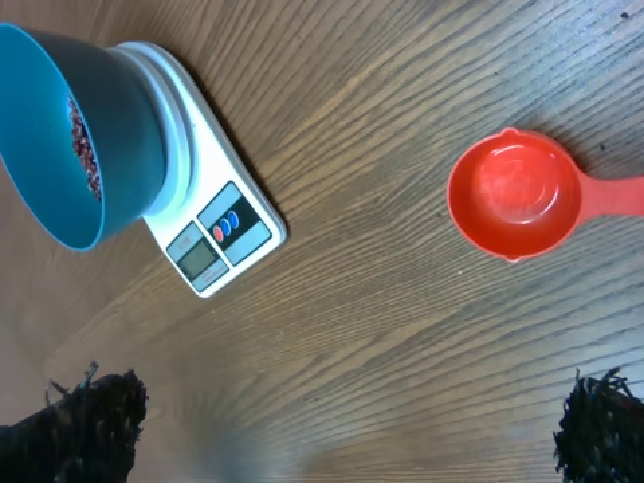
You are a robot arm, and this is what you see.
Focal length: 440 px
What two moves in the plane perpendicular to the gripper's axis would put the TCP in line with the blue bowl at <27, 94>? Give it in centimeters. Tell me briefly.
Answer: It's 28.1 centimeters to the left and 3.1 centimeters up.
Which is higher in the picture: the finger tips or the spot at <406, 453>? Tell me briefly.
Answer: The finger tips are higher in the picture.
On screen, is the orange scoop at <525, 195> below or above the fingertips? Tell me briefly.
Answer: In the image, the orange scoop at <525, 195> is above the fingertips.
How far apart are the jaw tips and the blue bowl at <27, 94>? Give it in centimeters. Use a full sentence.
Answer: The blue bowl at <27, 94> is located 41.8 centimeters from the end effector's fingertips.
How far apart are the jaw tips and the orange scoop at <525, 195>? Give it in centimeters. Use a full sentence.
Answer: The orange scoop at <525, 195> is located 17.3 centimeters from the end effector's fingertips.
